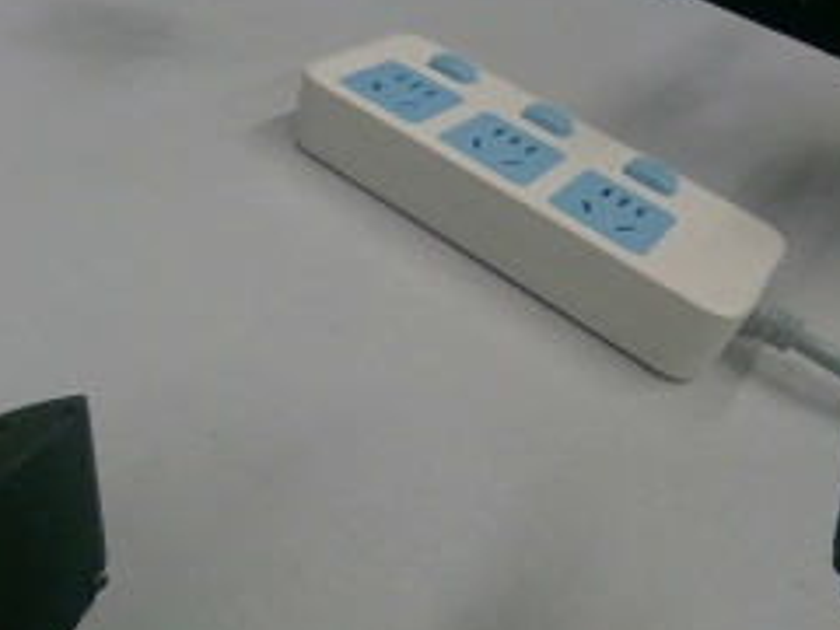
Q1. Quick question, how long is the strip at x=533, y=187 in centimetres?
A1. around 16.5 cm

